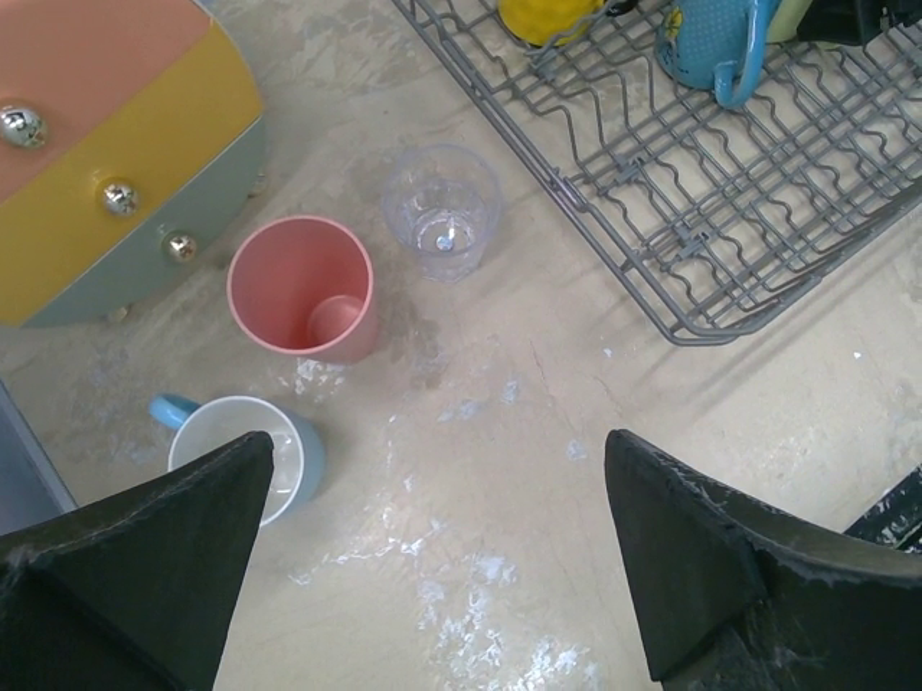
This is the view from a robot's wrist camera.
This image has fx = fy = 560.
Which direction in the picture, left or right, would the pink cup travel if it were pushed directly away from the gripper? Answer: left
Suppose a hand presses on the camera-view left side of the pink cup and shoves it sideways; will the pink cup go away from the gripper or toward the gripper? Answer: toward the gripper
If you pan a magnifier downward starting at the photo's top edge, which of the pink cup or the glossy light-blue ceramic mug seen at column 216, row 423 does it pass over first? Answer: the pink cup
